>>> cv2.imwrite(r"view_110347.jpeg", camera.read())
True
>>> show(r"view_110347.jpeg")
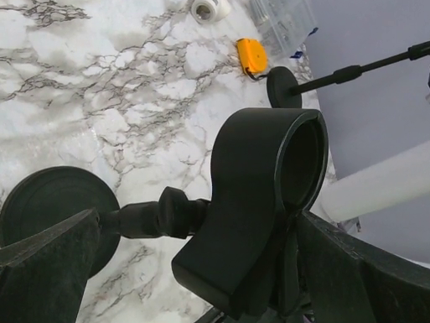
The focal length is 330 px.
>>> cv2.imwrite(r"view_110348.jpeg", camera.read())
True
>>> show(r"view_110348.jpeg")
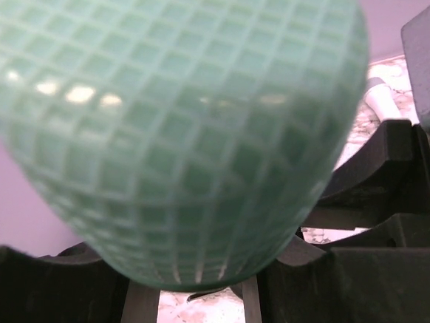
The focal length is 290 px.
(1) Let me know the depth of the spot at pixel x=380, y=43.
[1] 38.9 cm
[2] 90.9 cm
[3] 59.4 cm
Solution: [3]
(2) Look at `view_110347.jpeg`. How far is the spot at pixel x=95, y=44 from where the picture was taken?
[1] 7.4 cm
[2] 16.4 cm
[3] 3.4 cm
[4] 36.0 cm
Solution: [4]
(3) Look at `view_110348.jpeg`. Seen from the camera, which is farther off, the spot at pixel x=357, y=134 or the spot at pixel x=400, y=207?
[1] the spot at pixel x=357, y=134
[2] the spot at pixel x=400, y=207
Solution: [1]
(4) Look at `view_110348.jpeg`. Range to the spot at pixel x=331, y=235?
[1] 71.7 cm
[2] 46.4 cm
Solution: [2]
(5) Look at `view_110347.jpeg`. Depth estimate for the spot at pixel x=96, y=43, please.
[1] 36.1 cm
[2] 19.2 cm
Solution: [1]
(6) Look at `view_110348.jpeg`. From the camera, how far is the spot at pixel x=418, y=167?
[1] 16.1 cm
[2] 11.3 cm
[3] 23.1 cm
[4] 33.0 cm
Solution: [2]
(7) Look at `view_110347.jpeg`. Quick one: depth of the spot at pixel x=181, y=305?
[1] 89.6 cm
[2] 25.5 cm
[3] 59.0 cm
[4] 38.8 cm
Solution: [4]
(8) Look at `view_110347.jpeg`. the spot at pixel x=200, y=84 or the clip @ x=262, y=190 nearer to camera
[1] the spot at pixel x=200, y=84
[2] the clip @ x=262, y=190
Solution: [2]
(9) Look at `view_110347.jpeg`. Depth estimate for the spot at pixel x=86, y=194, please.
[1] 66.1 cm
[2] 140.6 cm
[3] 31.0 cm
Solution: [3]
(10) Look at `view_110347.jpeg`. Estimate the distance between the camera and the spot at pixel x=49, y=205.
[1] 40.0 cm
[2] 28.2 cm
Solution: [2]
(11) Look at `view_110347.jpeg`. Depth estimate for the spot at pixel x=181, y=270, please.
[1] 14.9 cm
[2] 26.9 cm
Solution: [1]
